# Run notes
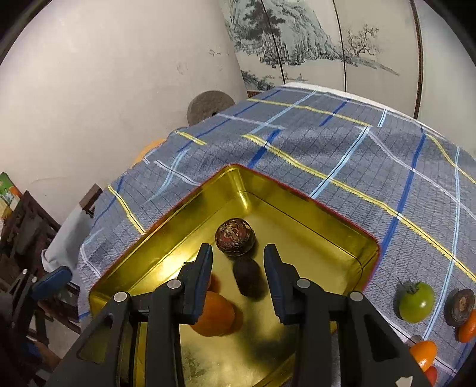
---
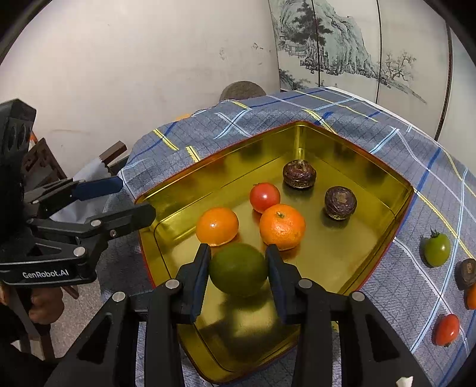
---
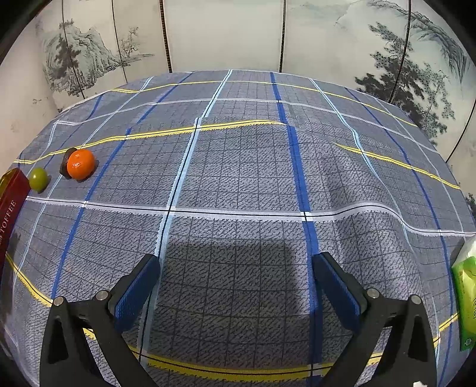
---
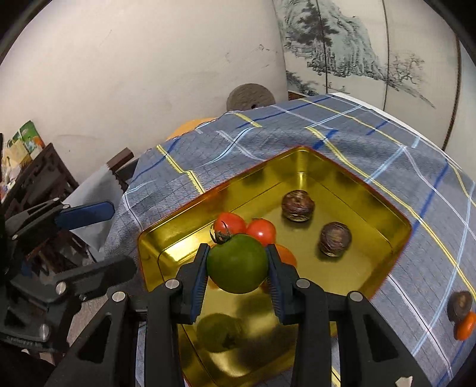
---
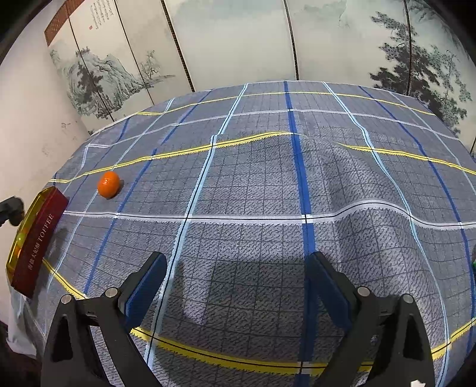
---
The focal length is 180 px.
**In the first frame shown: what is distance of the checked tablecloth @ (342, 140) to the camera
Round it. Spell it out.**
Twenty-two centimetres

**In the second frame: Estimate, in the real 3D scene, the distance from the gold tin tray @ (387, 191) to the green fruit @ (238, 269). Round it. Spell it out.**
Nineteen centimetres

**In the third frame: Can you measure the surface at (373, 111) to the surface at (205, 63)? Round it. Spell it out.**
Sixty-eight centimetres

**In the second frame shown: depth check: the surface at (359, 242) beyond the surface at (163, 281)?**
Yep

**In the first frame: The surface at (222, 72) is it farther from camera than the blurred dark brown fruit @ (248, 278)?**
Yep

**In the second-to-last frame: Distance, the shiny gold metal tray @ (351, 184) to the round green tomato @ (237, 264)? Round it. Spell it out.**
Sixteen centimetres

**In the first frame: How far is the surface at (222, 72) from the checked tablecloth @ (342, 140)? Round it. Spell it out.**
One hundred fifty-nine centimetres

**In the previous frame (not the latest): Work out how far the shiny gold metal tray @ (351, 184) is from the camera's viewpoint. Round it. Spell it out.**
Eighteen centimetres

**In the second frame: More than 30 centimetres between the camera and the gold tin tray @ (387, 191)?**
Nope

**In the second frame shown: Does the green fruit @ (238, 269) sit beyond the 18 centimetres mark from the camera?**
Nope

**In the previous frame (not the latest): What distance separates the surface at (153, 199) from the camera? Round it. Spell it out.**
Twenty-five centimetres

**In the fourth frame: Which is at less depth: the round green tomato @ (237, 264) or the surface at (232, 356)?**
The round green tomato @ (237, 264)

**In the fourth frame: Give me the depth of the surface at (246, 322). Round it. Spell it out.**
Fourteen centimetres

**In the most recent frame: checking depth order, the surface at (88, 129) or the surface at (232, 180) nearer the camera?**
The surface at (232, 180)

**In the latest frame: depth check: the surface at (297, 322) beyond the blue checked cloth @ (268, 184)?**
Nope

